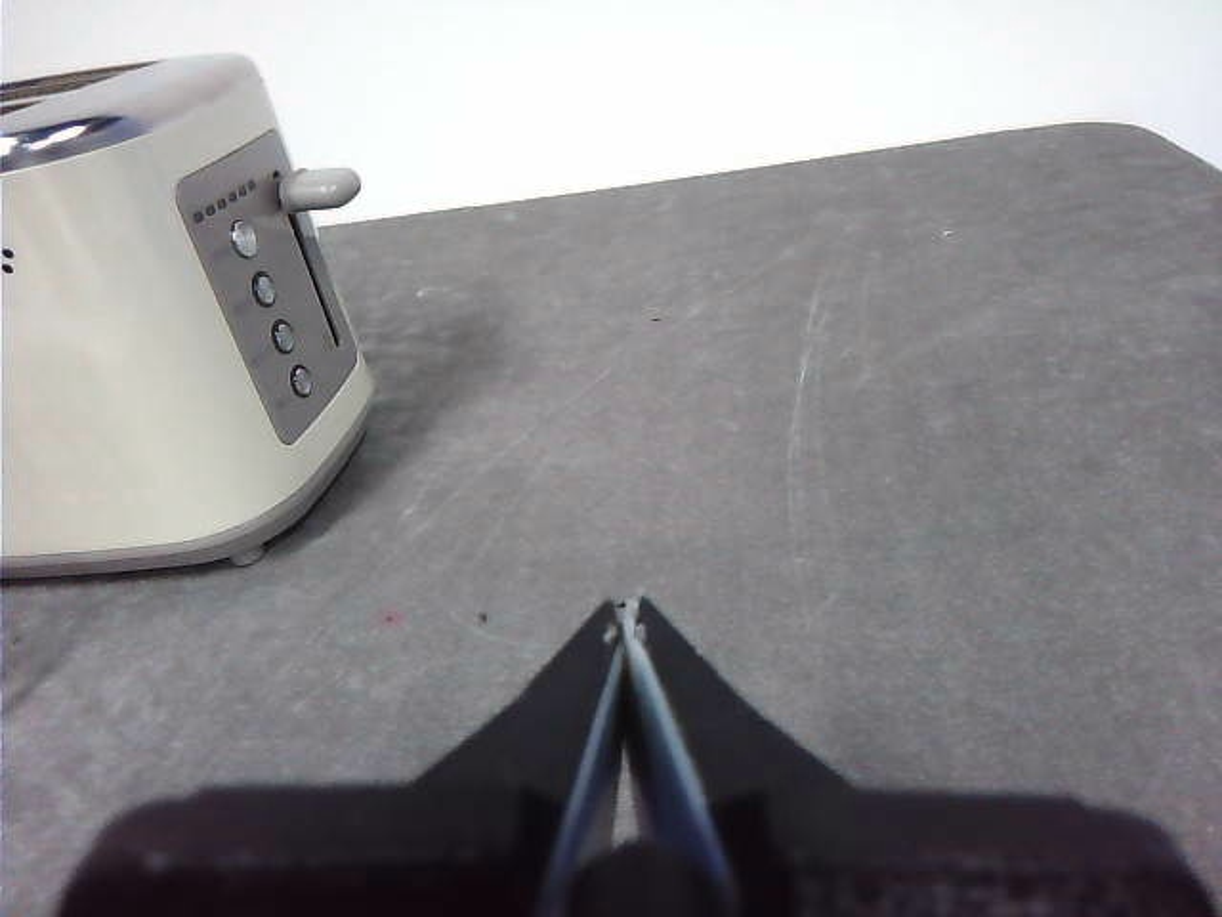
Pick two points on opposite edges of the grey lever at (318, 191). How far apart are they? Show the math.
Real size ≈ 3.2 cm
Edges: (279, 191), (359, 191)
Size in pixels = 359 - 279 = 80 px
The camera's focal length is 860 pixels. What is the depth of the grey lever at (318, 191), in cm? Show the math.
Depth = focal length · real size / size in pixels = 860 · 3.2 / 80 = 34.4 cm
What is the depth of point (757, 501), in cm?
35.1
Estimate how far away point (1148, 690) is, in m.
0.249
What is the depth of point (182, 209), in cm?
30.3
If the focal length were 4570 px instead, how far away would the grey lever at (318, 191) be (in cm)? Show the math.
Depth = focal length · real size / size in pixels = 4570 · 3.2 / 80 = 182.8 cm
